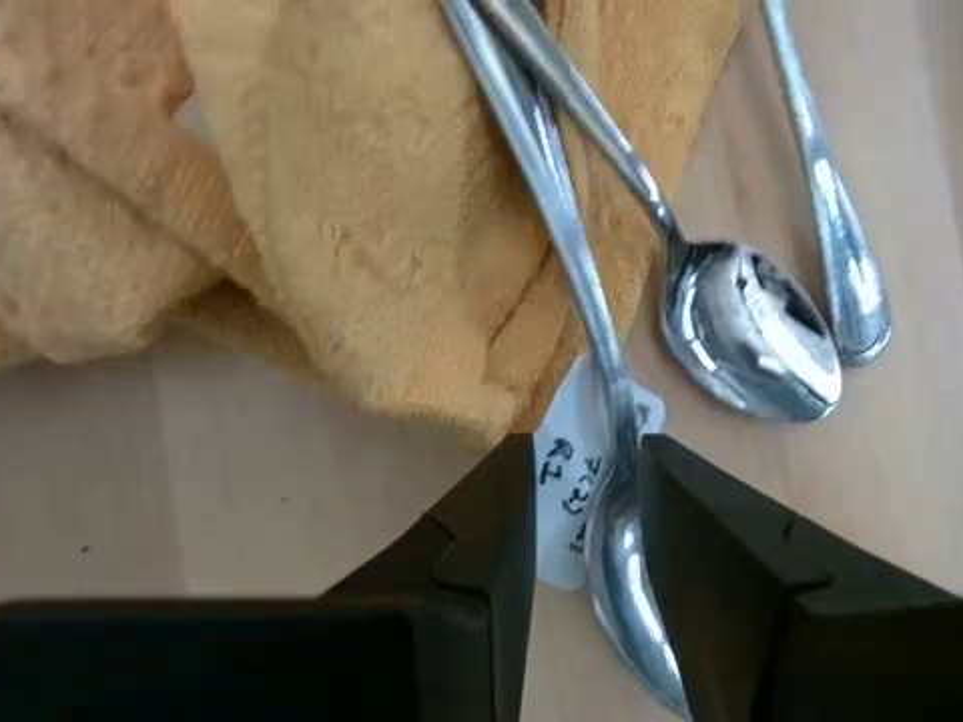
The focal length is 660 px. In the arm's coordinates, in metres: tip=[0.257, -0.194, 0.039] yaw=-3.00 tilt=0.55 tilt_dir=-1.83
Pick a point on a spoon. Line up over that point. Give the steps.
Spoon: pixel (624, 422)
Where the gripper would land: (527, 469)
Gap right in the picture ≈ 0.023 m
Gap up in the picture ≈ 0.011 m
Picture right, in the arm's axes = (cos(yaw), sin(yaw)) = (cos(-3.00), sin(-3.00)) = (-0.990, -0.141)
Picture up, in the arm's axes = (-sin(yaw), cos(yaw)) = (0.141, -0.990)
Move = gap right × picture right + gap up × picture up = 0.023 × (-0.990, -0.141) + 0.011 × (0.141, -0.990) = (-0.021, -0.014) m
Goal = tip + move = (0.257, -0.194) + (-0.021, -0.014) = (0.236, -0.208) m
Length of the move = √((-0.021)² + (-0.014)²) = 0.025 m
Lined up already (within 0.02 m)? 0.025 ≥ 0.02, so no
